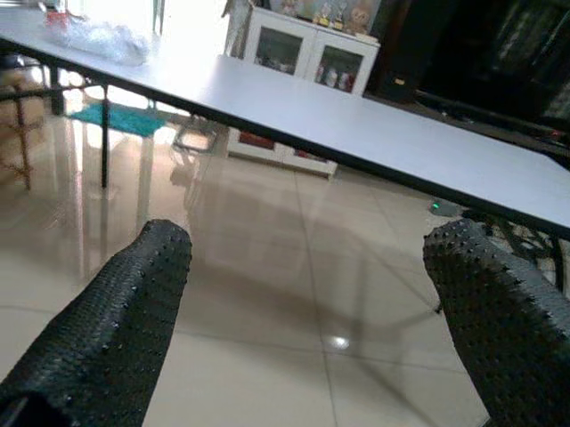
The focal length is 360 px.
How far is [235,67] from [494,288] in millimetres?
1107

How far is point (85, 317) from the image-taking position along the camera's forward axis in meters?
0.061

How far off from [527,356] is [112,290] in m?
0.077

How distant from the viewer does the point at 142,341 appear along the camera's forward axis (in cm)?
6.9

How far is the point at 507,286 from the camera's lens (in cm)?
7.2

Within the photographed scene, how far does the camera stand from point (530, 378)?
0.211 feet

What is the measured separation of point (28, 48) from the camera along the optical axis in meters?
0.700

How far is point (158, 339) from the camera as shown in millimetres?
78

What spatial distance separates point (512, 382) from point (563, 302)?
1.8 cm

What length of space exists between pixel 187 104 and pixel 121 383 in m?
0.662

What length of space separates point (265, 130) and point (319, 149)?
10.1 cm

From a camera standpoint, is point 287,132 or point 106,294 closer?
point 106,294

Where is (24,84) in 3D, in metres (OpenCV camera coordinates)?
(-0.918, -0.446, 1.268)

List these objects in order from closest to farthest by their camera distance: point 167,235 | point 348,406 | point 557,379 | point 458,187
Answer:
point 557,379 < point 167,235 < point 458,187 < point 348,406

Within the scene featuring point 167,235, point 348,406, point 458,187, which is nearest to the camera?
point 167,235

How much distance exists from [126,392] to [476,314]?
0.240 ft

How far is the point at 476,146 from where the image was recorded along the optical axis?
94.6 centimetres

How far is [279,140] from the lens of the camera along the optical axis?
0.647 meters

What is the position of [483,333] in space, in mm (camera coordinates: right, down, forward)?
(43, 26, 77)

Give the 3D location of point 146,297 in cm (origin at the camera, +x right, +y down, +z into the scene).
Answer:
(-2.8, 1.8, 7.3)

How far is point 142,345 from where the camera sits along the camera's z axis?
69 millimetres

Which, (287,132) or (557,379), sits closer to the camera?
(557,379)
